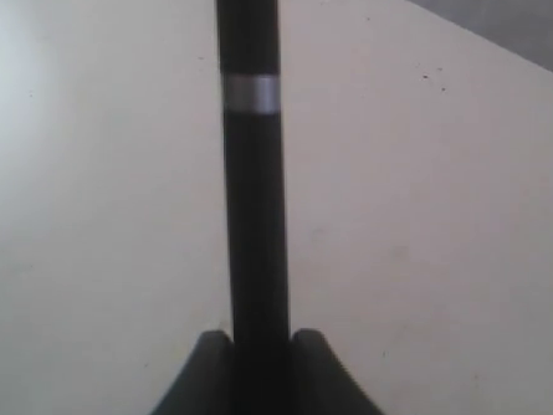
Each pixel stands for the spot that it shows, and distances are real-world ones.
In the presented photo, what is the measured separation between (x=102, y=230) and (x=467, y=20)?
0.483m

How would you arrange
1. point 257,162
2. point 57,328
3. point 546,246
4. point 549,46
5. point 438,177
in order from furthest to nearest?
point 549,46 → point 438,177 → point 546,246 → point 57,328 → point 257,162

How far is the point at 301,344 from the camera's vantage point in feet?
0.353

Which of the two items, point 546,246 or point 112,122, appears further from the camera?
point 112,122

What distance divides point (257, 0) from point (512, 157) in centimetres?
37.4

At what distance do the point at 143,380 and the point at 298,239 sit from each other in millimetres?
127

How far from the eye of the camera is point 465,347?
0.325m

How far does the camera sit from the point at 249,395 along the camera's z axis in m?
0.103

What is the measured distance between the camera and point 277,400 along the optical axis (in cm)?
10.3

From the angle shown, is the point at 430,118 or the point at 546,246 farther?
the point at 430,118

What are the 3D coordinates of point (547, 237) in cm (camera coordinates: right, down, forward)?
(16.2, 1.8, 37.6)

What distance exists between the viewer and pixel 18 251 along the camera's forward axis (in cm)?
37.7

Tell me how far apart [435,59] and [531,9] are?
164mm

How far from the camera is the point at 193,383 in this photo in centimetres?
9.6

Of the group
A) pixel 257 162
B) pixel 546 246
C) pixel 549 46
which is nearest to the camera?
pixel 257 162

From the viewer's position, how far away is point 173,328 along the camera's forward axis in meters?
0.336

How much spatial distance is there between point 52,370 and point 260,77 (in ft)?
0.904

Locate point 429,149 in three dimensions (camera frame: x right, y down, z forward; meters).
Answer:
(0.106, -0.040, 0.435)

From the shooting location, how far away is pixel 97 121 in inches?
18.43

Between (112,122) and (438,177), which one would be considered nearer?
(438,177)

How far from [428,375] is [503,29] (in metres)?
0.454

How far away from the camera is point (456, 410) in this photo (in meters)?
0.301

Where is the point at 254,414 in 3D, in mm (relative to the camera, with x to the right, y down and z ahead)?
(-4, 35, 103)
